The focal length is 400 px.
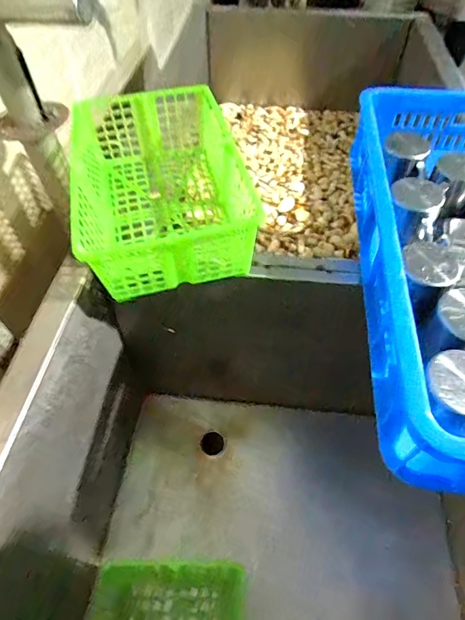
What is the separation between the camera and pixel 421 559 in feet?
2.227

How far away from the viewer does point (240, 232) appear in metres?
0.457

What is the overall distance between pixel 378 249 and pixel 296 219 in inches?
21.50

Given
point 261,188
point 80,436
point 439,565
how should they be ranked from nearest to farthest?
point 80,436
point 439,565
point 261,188

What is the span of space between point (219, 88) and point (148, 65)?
0.265 metres

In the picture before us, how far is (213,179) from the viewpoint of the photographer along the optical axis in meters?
0.639

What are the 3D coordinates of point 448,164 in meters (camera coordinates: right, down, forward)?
(0.298, -0.201, 0.556)

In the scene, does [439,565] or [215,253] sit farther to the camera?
[439,565]

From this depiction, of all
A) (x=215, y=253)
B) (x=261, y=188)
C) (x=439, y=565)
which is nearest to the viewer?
(x=215, y=253)

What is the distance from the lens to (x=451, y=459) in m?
0.358

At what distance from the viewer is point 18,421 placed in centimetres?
41.8

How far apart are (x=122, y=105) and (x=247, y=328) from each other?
0.422 metres

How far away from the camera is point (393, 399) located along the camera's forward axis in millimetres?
393

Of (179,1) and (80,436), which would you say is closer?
(80,436)

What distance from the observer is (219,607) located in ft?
2.116

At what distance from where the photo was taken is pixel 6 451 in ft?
1.316

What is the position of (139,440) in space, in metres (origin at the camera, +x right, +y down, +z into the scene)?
(-0.179, 0.249, 0.770)

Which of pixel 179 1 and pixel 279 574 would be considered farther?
pixel 179 1

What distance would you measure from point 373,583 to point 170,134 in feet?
2.707

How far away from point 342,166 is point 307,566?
961 millimetres

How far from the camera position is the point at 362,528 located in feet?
2.350

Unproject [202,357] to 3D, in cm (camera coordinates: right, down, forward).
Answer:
(-6.0, 9.4, 80.5)

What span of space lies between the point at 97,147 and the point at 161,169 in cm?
10.6
